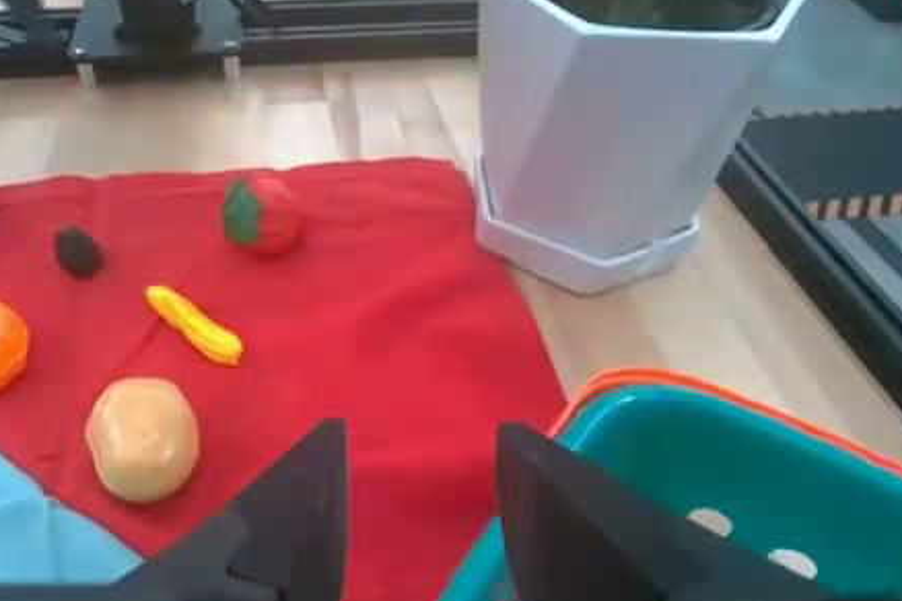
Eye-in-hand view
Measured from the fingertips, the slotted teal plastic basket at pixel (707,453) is 14 cm away.
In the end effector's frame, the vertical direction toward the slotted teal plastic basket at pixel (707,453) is down.
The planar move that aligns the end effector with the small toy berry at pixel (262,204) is 6 cm left and 1 cm up.
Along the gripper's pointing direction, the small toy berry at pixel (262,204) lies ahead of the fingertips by 26 cm.
